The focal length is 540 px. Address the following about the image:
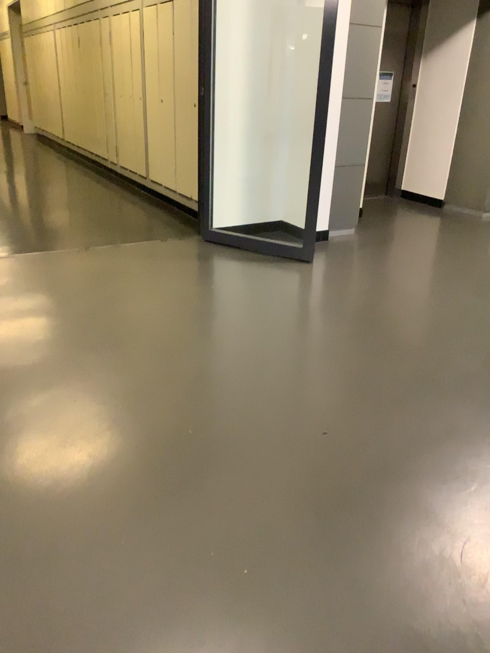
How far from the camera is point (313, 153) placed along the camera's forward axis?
4230 mm

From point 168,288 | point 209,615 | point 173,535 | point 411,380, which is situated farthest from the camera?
point 168,288

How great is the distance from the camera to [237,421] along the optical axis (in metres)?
2.09

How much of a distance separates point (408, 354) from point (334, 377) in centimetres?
46

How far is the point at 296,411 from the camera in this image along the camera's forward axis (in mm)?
2166

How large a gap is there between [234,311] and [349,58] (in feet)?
7.52

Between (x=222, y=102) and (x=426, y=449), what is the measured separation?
3122 millimetres

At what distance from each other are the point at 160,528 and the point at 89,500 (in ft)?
0.84

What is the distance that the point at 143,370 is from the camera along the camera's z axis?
2.42 metres

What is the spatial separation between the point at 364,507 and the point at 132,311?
5.83 feet

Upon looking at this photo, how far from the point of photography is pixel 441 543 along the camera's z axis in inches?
61.1

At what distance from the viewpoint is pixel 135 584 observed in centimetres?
139

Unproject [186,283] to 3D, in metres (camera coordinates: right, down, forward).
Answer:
(-0.37, -0.23, 3.46)

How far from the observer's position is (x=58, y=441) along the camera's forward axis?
6.33ft

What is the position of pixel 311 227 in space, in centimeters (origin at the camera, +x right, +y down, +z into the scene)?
(54, -74, 434)

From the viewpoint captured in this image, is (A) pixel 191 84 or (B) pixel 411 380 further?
(A) pixel 191 84

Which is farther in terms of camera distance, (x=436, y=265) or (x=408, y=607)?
(x=436, y=265)

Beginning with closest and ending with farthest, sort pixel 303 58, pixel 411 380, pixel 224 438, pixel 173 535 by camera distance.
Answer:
pixel 173 535, pixel 224 438, pixel 411 380, pixel 303 58

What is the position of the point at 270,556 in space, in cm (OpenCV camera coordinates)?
(7, 65, 149)

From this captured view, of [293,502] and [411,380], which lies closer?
[293,502]

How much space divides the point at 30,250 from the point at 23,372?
189 centimetres

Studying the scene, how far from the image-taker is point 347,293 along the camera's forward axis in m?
3.38

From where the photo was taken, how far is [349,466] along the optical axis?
6.11ft
